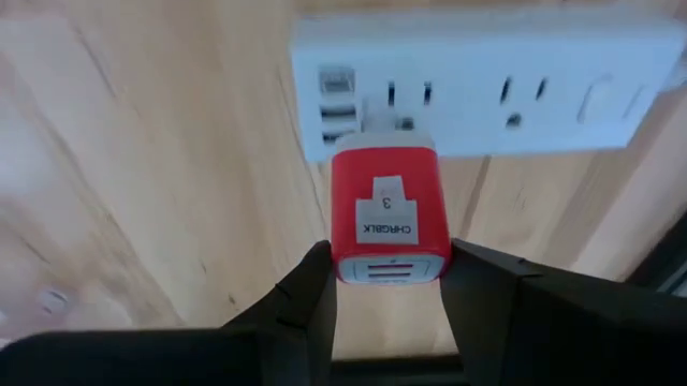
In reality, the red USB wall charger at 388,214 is 29 mm wide.
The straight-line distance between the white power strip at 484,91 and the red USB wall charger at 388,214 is 67 mm.
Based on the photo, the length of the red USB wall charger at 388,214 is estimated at 42 mm.
